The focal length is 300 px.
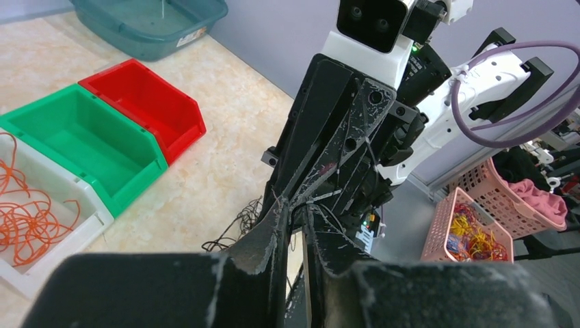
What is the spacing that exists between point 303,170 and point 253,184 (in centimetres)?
44.6

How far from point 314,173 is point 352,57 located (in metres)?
0.08

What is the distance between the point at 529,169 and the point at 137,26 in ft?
3.92

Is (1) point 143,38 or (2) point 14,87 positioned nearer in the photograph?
(2) point 14,87

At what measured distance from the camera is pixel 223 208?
543 millimetres

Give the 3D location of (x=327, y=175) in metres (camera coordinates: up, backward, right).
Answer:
(-0.007, -0.176, 0.020)

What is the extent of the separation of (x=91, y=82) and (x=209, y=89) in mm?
277

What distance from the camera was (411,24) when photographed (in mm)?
175

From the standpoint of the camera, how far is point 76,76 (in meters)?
0.55

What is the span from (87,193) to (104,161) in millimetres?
124

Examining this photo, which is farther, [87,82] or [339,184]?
[87,82]

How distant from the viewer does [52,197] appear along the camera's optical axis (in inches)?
15.91

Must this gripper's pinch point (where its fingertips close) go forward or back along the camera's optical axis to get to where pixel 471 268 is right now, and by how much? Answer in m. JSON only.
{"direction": "back", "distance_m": 0.115}

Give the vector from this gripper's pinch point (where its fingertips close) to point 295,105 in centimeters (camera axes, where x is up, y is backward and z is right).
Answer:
(6.0, -5.8, 0.0)

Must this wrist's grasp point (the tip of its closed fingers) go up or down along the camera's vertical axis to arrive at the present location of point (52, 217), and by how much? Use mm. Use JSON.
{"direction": "down", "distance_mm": 54}

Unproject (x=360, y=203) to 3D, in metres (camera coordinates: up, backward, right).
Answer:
(-0.087, -0.650, 0.145)

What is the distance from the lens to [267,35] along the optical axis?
2.809 feet

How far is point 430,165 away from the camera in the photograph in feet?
2.98

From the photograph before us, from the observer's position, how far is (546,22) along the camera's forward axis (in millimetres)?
615

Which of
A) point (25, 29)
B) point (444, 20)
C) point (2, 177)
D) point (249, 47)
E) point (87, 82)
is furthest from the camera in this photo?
point (249, 47)

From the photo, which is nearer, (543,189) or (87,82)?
(87,82)

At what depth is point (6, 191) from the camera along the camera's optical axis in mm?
386

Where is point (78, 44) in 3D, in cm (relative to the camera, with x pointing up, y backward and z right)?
(24.2, -59.3, -44.0)

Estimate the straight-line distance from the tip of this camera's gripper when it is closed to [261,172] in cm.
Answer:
49.4

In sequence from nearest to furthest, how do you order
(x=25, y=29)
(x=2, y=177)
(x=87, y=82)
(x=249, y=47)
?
(x=2, y=177), (x=87, y=82), (x=25, y=29), (x=249, y=47)

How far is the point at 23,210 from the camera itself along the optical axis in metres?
0.39

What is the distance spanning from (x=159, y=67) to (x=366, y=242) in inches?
24.24
